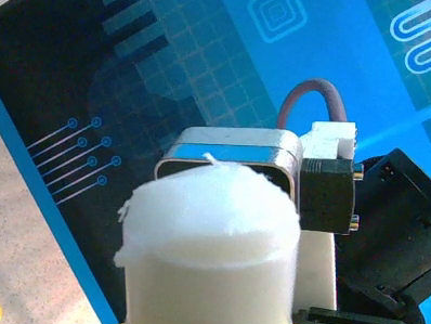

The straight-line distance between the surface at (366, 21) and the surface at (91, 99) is 45.9 centimeters.
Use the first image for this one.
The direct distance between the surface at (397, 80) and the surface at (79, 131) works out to 52.5 centimeters.
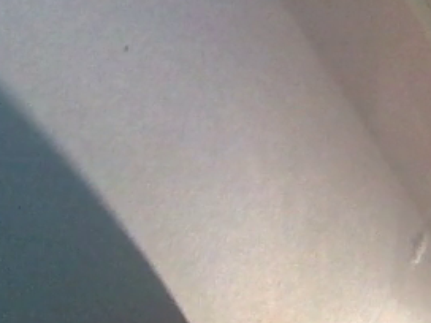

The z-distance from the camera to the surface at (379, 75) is 11.7 centimeters.
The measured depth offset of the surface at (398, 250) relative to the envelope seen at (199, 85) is 2.6 centimeters.
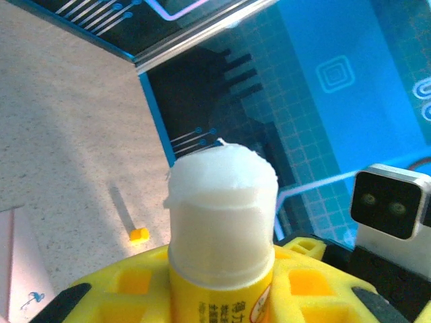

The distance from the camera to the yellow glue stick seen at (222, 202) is 4.7 centimeters.
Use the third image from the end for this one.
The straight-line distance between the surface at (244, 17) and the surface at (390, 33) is 22.4 centimeters.
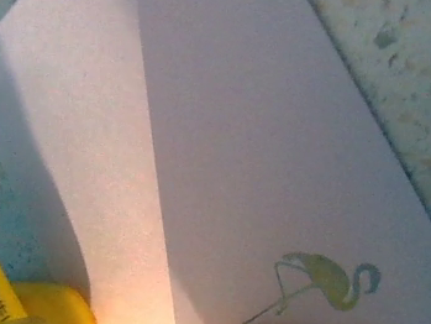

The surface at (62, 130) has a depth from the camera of 14.3 centimeters.
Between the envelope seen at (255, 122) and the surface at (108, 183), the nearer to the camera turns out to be the envelope seen at (255, 122).
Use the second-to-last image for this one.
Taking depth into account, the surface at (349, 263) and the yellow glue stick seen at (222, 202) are 18.6 centimeters apart.
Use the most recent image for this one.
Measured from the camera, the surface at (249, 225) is 11.2 centimeters away.
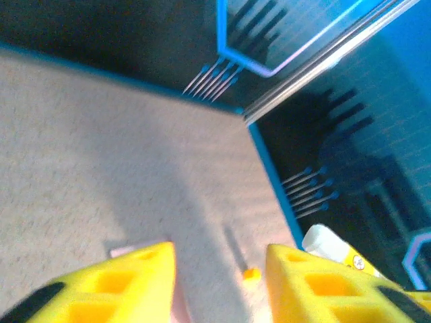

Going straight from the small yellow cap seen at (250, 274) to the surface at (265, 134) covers 48.2 centimeters.
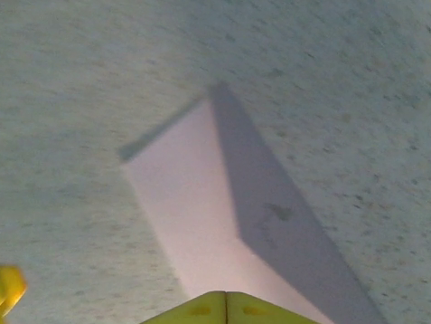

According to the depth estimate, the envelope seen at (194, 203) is 26.7 centimeters from the camera.
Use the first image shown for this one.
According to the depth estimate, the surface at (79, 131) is 72.7 centimeters from the camera.
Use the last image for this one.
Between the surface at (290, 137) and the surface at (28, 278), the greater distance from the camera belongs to the surface at (28, 278).
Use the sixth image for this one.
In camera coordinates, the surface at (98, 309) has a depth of 29.3 centimeters.
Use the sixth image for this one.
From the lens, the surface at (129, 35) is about 31.3 centimeters away.
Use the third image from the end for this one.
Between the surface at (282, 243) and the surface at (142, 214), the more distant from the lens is the surface at (142, 214).
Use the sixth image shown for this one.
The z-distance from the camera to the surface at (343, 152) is 22.7 centimeters.
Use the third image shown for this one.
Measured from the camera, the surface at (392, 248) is 17.9 centimeters away.
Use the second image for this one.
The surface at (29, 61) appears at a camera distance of 8.0 centimeters.
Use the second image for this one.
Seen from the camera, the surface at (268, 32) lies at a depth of 10.2 centimeters.
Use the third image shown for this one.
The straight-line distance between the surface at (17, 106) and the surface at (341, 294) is 44.2 centimeters.
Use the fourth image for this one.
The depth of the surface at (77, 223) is 14.5 centimeters.
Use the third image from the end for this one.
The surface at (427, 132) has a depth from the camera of 8.8 centimeters.
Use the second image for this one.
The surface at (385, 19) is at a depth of 11.8 centimeters.
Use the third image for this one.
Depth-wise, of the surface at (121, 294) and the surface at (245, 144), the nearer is the surface at (121, 294).
